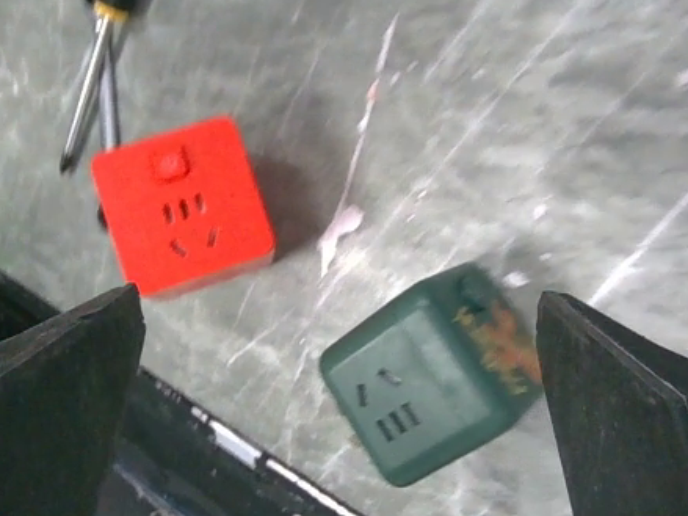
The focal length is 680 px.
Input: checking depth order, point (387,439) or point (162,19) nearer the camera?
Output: point (387,439)
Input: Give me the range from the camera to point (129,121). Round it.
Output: around 37cm
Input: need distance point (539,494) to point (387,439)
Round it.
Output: around 8cm
